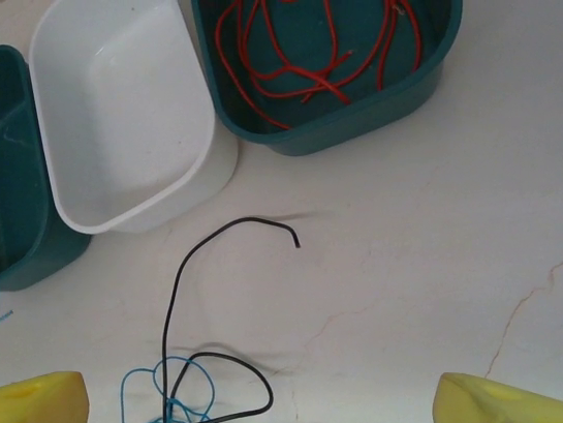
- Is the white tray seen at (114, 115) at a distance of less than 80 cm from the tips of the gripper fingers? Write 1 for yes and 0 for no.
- 1
